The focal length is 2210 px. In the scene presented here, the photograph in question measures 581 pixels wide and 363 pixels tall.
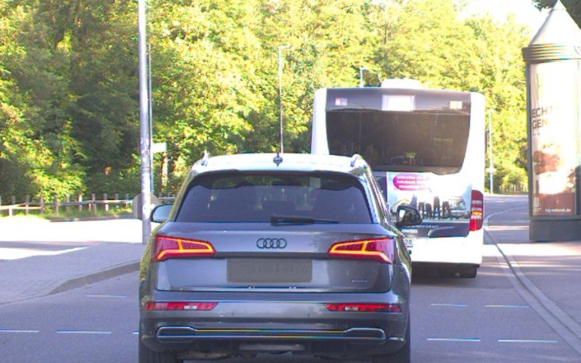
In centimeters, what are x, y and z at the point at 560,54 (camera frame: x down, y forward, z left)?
(-282, 4941, -605)

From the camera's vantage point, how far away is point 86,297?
24999 millimetres

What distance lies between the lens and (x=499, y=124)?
102ft

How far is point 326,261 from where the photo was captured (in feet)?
46.2

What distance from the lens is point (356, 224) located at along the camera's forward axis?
14258 mm

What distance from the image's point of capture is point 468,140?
102ft

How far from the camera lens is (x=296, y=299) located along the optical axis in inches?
556

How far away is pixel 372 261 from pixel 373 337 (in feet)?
1.59

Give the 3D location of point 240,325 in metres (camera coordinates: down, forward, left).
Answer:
(0.92, 14.15, 0.32)

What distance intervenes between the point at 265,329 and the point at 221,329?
300 mm

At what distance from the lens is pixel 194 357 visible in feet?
49.1

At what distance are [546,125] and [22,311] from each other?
28.7 metres

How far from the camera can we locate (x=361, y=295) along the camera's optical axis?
1416 centimetres

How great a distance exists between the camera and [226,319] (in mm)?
14138

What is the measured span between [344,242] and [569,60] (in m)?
35.7

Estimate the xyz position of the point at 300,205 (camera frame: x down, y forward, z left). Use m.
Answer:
(0.16, 14.42, -0.07)
